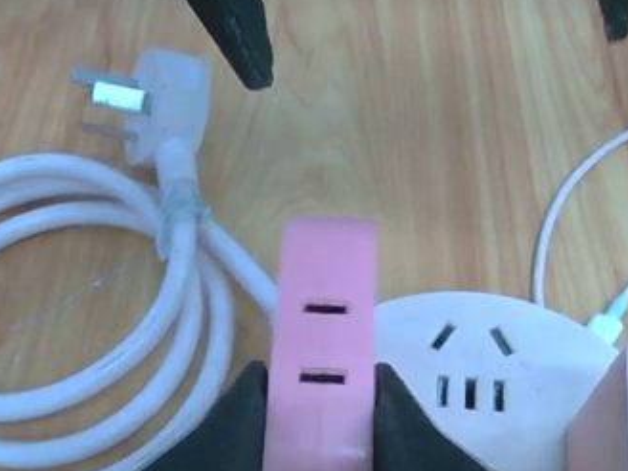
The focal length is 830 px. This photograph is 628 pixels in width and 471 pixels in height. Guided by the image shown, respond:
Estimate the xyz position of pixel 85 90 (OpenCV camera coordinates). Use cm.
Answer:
(-8.0, -5.0, 29.2)

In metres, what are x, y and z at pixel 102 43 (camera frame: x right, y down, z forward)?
(-0.077, -0.070, 0.306)

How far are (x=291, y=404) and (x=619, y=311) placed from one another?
0.14 m

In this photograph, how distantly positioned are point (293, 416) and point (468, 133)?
17.4 centimetres

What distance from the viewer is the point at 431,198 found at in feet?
0.85

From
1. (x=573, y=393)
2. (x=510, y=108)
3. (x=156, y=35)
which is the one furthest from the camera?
(x=156, y=35)

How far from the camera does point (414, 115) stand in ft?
0.92

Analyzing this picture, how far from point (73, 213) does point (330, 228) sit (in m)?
0.13

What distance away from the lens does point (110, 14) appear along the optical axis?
316 millimetres

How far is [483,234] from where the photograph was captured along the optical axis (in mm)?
249

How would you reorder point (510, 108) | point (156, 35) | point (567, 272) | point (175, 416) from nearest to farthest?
point (175, 416) → point (567, 272) → point (510, 108) → point (156, 35)

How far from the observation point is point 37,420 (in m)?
0.22

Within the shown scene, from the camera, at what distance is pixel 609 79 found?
0.943ft

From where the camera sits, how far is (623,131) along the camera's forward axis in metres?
0.27

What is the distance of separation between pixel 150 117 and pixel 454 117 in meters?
0.10

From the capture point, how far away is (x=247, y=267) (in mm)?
236

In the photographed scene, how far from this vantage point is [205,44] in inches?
11.96

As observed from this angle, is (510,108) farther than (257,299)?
Yes

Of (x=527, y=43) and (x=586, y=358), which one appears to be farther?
(x=527, y=43)

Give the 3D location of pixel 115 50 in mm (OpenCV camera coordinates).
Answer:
(-72, -67, 303)

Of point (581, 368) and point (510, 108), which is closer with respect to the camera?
point (581, 368)

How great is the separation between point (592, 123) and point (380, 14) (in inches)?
3.50
